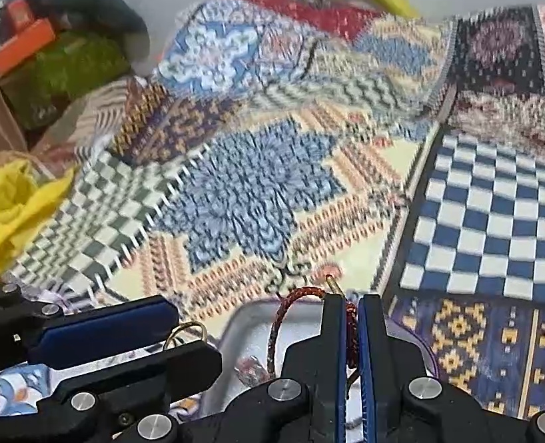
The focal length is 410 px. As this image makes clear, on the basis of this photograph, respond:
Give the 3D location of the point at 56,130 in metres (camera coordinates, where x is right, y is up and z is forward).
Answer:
(-0.670, 0.263, 1.115)

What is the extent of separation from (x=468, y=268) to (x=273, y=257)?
0.11 metres

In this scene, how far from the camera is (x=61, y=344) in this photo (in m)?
0.12

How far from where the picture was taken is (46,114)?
58.28 inches

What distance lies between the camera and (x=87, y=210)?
1.412 feet

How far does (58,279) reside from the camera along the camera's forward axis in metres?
0.26

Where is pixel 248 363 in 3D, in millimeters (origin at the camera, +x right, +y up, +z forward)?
(-12, -62, 175)

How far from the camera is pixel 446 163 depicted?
24.8 cm

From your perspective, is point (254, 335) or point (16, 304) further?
point (254, 335)

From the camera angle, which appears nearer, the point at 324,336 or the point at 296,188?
the point at 324,336

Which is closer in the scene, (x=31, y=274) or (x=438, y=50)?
(x=31, y=274)

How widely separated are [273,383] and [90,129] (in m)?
1.07

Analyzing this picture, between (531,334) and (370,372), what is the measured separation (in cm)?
11.9

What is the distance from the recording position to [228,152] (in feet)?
1.04

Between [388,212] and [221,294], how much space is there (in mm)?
108

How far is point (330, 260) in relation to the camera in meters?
0.23

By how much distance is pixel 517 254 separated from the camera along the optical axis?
192 millimetres
